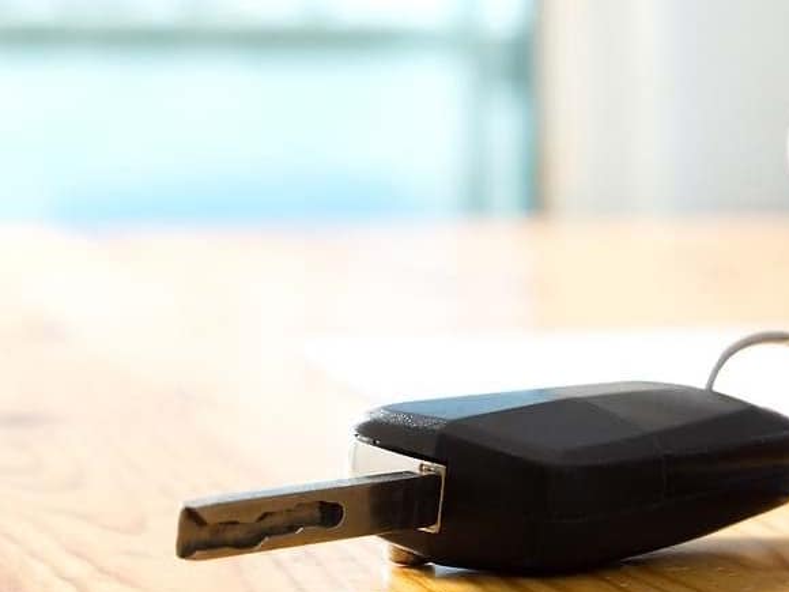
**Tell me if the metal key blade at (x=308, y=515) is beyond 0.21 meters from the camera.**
Yes

